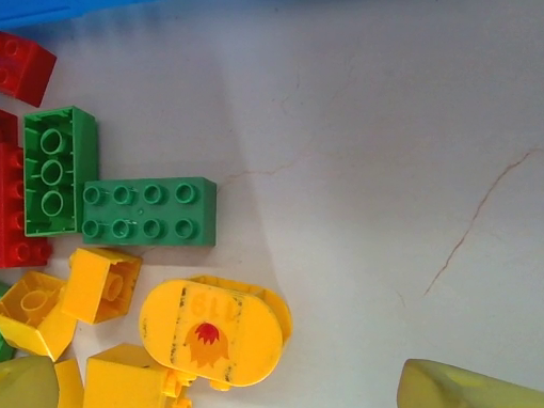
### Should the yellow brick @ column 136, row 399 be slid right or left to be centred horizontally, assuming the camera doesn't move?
right

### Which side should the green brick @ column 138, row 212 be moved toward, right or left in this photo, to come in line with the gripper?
right

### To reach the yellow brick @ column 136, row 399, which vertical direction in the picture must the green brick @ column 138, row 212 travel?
down

